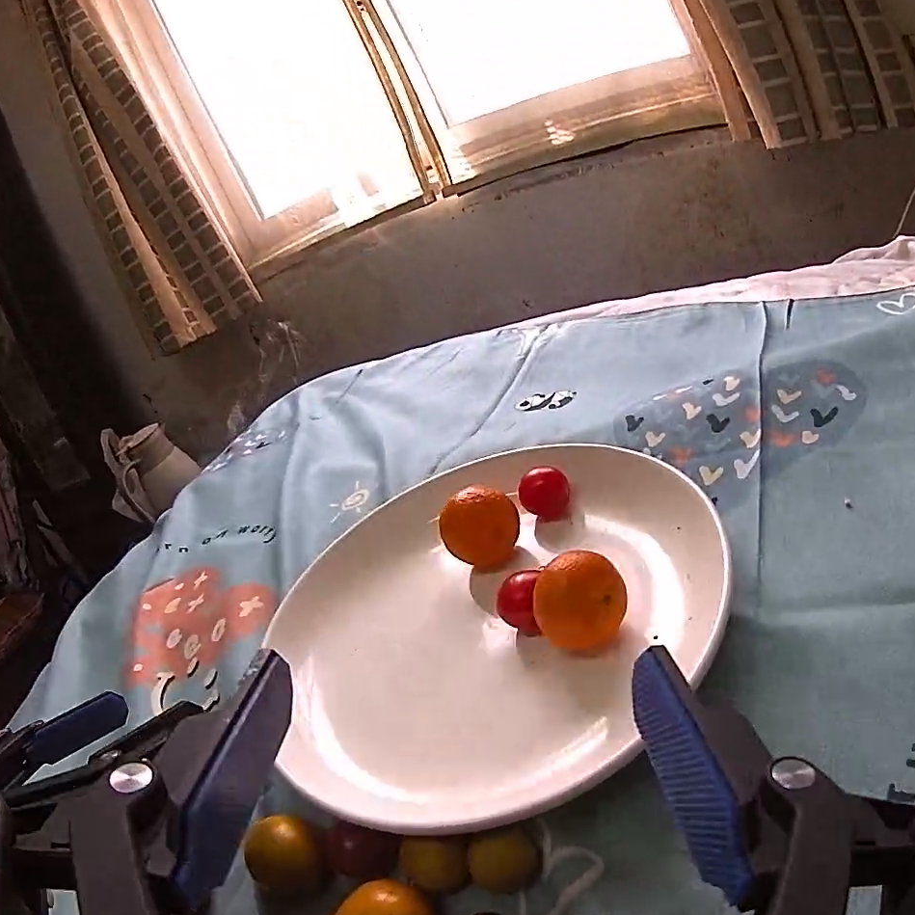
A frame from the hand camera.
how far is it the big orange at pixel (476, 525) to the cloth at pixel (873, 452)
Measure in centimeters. 23.2cm.
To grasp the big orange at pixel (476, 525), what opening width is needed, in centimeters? 4.7cm.
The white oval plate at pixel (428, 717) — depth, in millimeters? 277mm.
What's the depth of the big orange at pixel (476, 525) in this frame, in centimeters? 33.8cm.
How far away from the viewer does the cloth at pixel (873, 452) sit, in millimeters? 270mm.
